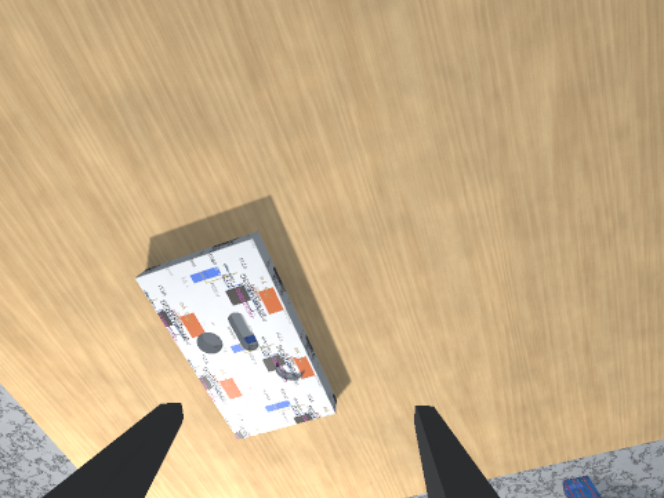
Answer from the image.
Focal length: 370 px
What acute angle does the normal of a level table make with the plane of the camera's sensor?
69 degrees
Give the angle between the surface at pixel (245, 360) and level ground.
0 degrees
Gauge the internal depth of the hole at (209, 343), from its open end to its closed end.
1.3 cm
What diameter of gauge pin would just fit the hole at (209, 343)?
2.5 cm
